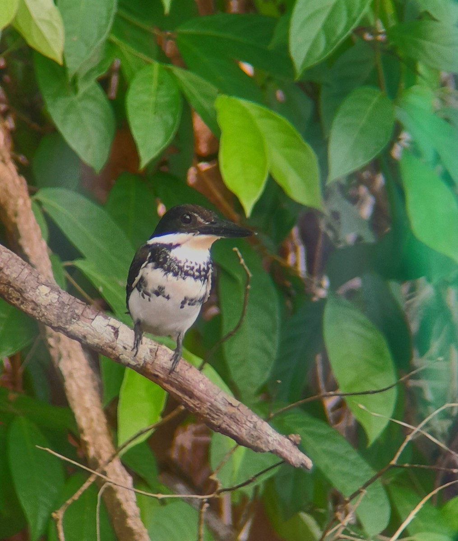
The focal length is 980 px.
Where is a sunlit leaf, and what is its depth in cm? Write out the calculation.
Position in the image: (359, 363)
Opposite edges: (336, 296), (382, 429)
Span in the image = sqrt((382 - 336)**2 + (429 - 296)**2) = 141 px
Real span ~ 11.5 cm
Depth = focal length * real span / span in the image = 980 * 11.5 / 141 = 79.9 cm
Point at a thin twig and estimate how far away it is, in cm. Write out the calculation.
Position in the image: (346, 394)
Opposite edges: (267, 417), (428, 367)
Span in the image = sqrt((428 - 267)**2 + (417 - 367)**2) = 169 px
Real span ~ 12.3 cm
Depth = focal length * real span / span in the image = 980 * 12.3 / 169 = 71.3 cm
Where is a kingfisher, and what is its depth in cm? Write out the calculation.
Position in the image: (174, 273)
Opposite edges: (135, 354), (203, 208)
Span in the image = sqrt((203 - 135)**2 + (354 - 208)**2) = 161 px
Real span ~ 12.3 cm
Depth = focal length * real span / span in the image = 980 * 12.3 / 161 = 74.9 cm
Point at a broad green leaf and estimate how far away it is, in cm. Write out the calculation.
Position in the image: (256, 318)
Opposite edges: (238, 243), (255, 392)
Span in the image = sqrt((255 - 238)**2 + (392 - 243)**2) = 150 px
Real span ~ 13.0 cm
Depth = focal length * real span / span in the image = 980 * 13.0 / 150 = 84.9 cm
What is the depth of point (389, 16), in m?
0.819
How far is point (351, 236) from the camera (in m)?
0.919
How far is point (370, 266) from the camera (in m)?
0.864
